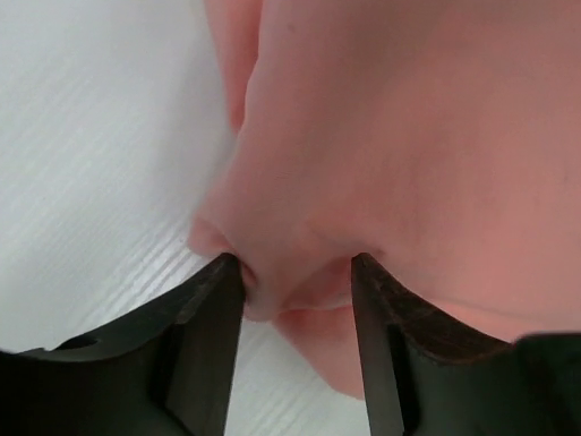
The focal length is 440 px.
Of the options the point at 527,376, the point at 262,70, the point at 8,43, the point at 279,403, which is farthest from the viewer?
the point at 279,403

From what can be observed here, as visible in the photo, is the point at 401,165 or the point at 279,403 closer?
the point at 401,165

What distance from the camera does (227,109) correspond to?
0.175m

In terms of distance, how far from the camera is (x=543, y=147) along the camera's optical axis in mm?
148

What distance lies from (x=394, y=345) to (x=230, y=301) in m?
0.067

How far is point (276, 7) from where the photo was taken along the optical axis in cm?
12.7

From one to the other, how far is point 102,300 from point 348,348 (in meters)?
0.100

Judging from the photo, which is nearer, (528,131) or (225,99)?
(528,131)

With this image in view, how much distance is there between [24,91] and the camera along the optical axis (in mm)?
169

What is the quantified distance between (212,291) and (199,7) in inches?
4.56

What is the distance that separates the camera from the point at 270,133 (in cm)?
13.0

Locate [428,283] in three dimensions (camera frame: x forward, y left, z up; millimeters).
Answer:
(149, -47, -22)

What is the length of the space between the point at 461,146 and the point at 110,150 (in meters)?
0.130

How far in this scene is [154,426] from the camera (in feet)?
0.241

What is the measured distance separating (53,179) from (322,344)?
0.397 feet

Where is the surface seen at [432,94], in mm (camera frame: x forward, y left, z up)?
(137, -45, 39)

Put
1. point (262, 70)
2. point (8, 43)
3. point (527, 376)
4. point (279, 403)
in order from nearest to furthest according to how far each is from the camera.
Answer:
1. point (527, 376)
2. point (262, 70)
3. point (8, 43)
4. point (279, 403)

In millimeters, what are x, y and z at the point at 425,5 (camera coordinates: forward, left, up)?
(129, -41, 64)

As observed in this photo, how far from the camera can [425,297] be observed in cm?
15.1

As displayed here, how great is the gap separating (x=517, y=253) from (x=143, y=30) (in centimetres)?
16.2

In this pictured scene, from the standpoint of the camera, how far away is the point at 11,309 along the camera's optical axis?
7.11 inches

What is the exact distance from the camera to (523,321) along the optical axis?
0.163 meters
